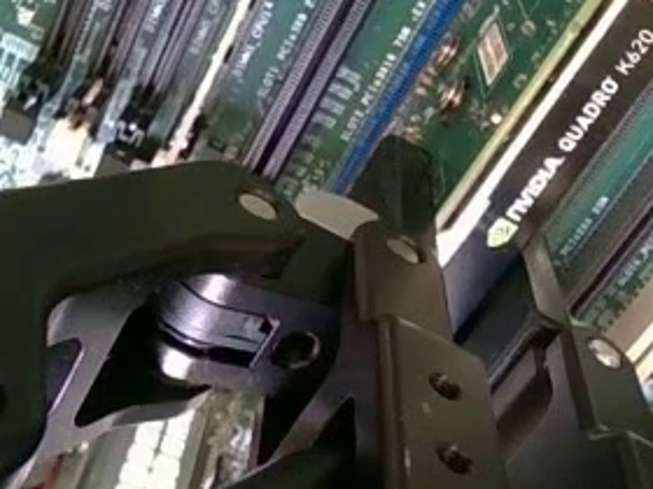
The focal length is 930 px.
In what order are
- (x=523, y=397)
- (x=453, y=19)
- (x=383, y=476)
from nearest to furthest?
(x=383, y=476)
(x=523, y=397)
(x=453, y=19)

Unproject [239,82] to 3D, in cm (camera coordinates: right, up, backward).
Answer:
(-1.8, 3.5, -20.1)

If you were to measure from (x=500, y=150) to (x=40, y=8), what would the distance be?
0.359ft

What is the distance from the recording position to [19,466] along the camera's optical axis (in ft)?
0.219

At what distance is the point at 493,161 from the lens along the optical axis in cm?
13.7

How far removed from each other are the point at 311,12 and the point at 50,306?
125 millimetres

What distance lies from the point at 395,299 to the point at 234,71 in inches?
4.18

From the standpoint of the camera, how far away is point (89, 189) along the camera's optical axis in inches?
3.85

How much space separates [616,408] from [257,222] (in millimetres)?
50

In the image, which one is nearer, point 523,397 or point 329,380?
point 329,380

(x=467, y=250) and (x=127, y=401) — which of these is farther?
(x=467, y=250)

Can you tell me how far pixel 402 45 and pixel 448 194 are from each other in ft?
0.208

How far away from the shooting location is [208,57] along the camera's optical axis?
7.78 inches

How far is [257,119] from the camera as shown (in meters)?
0.202

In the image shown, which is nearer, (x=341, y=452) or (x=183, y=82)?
(x=341, y=452)

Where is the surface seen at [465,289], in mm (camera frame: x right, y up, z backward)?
(22, -7, -146)

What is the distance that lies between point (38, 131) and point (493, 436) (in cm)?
15.3

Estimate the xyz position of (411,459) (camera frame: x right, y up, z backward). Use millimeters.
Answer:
(7, -18, -79)

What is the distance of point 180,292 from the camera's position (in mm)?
104

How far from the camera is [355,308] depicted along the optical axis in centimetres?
10.4

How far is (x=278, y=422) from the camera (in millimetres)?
116

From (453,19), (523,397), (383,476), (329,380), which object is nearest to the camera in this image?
(383,476)

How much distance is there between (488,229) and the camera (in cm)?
14.1
